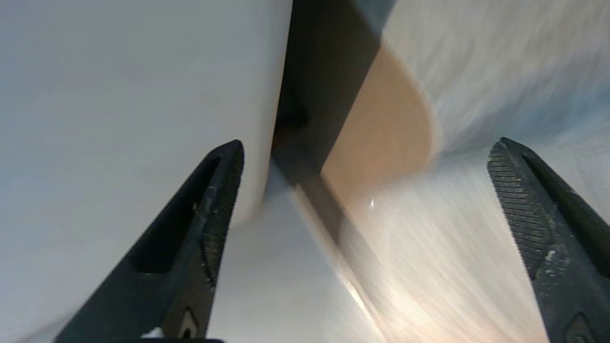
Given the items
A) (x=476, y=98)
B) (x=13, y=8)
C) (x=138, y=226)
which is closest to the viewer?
(x=13, y=8)

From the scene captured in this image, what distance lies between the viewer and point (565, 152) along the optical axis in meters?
0.299

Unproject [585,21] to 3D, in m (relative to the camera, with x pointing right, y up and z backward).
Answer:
(0.188, 0.101, -0.246)

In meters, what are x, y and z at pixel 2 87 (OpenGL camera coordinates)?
(-0.173, 0.048, -0.239)

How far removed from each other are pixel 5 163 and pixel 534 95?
40.5cm

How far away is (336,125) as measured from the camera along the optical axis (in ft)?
2.249

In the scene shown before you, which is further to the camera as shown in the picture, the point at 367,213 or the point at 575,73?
the point at 367,213

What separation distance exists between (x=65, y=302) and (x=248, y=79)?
0.515 meters

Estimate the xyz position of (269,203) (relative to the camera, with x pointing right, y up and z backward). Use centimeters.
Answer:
(-6.8, -6.3, -77.4)

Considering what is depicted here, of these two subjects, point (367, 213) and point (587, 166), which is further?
point (367, 213)

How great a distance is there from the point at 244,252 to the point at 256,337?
0.148 m

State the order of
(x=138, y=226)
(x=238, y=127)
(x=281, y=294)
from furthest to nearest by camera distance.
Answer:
(x=281, y=294) → (x=138, y=226) → (x=238, y=127)

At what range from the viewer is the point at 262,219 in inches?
30.00

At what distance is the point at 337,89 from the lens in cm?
62.8

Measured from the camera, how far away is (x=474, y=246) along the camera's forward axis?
1.472 feet

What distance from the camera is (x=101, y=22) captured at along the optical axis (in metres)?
0.232

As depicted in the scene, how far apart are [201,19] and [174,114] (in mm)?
104

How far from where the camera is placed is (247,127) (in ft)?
1.433

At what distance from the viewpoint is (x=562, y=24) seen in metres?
0.260

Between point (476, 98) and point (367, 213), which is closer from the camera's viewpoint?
point (476, 98)

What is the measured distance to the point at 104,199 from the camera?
41.7cm

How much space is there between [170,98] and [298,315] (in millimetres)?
505

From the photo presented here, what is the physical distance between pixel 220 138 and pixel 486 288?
33.7 cm
